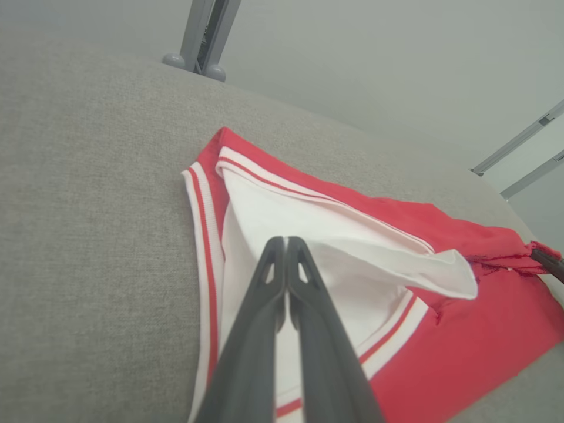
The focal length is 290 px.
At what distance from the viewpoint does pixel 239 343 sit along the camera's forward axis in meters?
0.063

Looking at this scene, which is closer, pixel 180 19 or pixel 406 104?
pixel 180 19

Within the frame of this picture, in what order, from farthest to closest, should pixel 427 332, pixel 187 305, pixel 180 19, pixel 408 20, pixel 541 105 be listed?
1. pixel 541 105
2. pixel 408 20
3. pixel 180 19
4. pixel 427 332
5. pixel 187 305

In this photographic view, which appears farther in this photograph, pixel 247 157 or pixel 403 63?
pixel 403 63

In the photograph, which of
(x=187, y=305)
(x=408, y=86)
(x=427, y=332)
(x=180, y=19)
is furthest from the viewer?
(x=408, y=86)

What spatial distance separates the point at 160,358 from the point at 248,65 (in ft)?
1.869

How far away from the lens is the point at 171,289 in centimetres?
13.6

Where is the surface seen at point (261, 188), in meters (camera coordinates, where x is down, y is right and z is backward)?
(-0.015, -0.013, -0.187)

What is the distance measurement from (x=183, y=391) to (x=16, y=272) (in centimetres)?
8.2

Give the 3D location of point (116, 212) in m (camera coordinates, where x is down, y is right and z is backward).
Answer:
(0.001, -0.084, -0.148)

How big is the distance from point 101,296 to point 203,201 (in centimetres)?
6.9

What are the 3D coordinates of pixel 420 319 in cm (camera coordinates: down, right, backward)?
(7.4, 9.5, -18.9)

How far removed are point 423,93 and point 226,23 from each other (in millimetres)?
489

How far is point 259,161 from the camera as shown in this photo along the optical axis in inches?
7.94

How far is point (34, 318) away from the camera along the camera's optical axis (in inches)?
4.21

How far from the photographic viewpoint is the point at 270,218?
17.2 centimetres

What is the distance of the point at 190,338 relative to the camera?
127mm

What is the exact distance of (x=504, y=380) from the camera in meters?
0.208

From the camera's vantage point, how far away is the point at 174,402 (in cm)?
11.1

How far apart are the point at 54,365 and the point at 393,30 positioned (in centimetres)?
69.3

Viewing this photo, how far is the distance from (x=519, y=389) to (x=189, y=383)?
0.890 feet

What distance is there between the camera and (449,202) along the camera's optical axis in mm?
378
